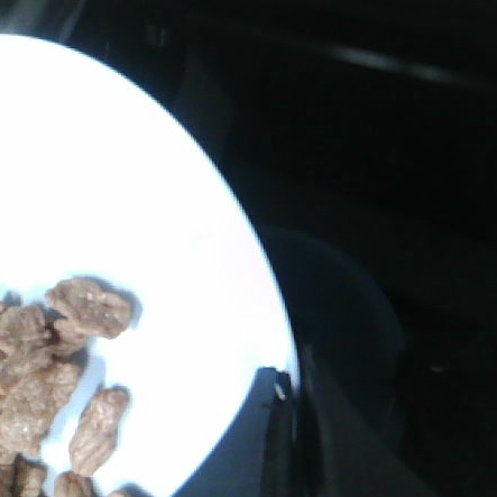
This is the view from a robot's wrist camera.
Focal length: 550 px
1. What gripper opening do I need for the meat @ column 92, row 445?
[A] 2.1 centimeters
[B] 1.0 centimeters
B
2. Please determine how far apart the plate @ column 65, row 174 and the meat @ column 92, row 445 are.
[A] 11.9 centimeters
[B] 7.2 centimeters
[C] 4.4 centimeters
[D] 2.6 centimeters
B
3. how big is the meat @ column 92, row 445 lengthwise
[A] 2.5 centimeters
[B] 1.5 centimeters
A
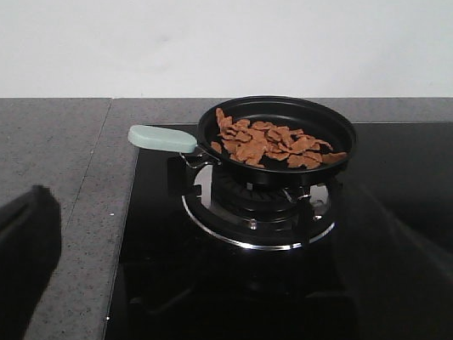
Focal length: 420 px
4. how big is the pale handle @ column 145, row 137 lengthwise
[A] 6.2 centimeters
[B] 8.8 centimeters
A
